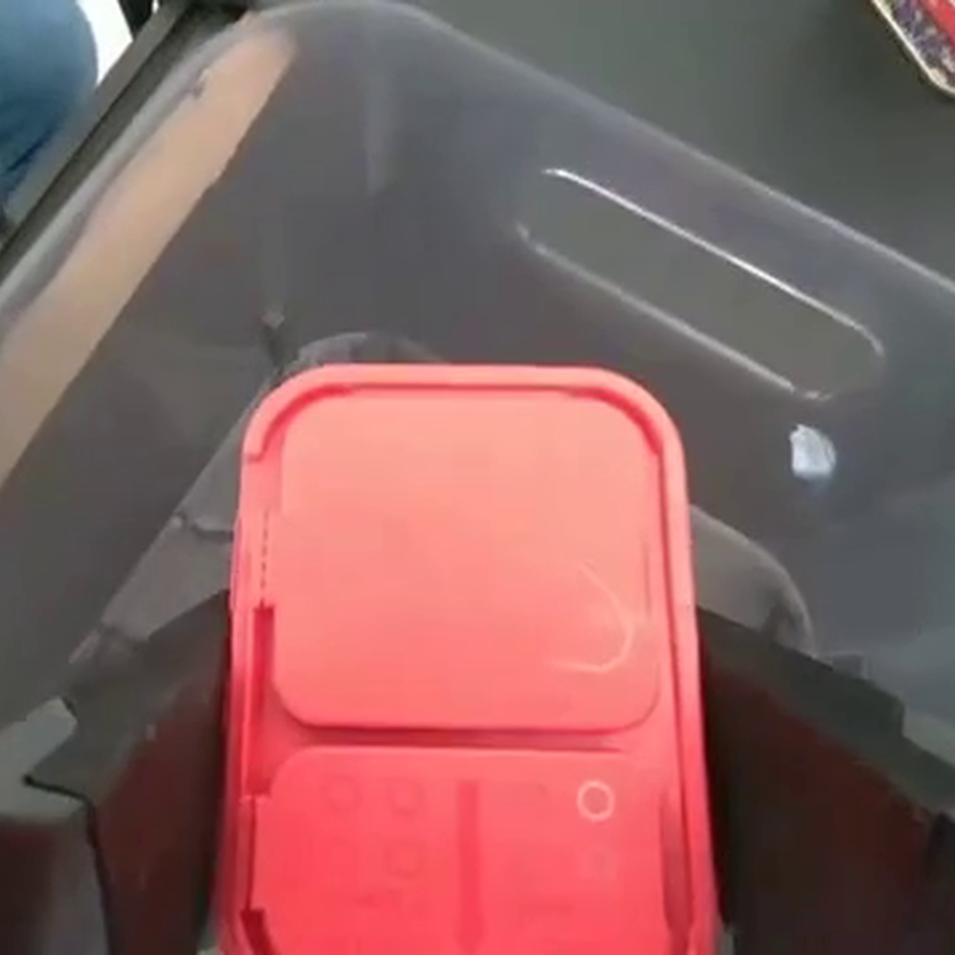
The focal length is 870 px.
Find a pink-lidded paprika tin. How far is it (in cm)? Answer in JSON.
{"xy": [462, 598], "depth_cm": 8.6}
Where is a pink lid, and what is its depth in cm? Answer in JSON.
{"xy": [287, 794], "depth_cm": 8.2}
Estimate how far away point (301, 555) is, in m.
0.089
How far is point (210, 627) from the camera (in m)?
0.093
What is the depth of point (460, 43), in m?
0.208
